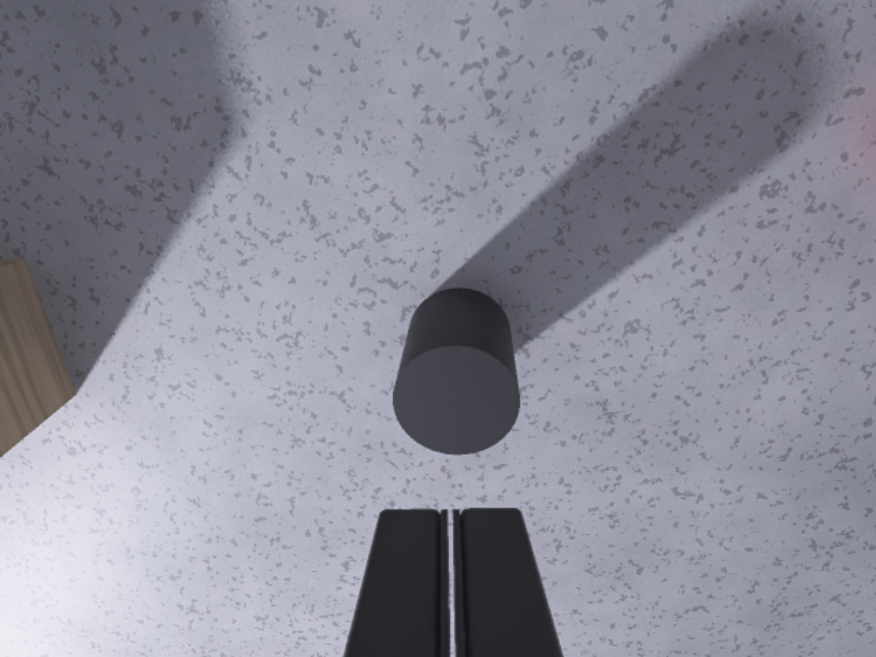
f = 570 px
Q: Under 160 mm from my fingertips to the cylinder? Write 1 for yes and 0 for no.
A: 1
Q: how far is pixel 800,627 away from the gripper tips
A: The distance separating pixel 800,627 from the fingertips is 240 mm.
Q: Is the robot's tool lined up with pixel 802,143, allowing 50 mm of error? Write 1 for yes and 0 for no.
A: 0
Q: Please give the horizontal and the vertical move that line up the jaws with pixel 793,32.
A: Aiming the tool tip at pixel 793,32 without moving forward requires 93 mm right and 82 mm up.
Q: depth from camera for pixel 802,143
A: The camera sees pixel 802,143 at a depth of 166 mm.
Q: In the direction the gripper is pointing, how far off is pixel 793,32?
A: Along where the gripper points, the separation between its tips and pixel 793,32 is 107 mm.
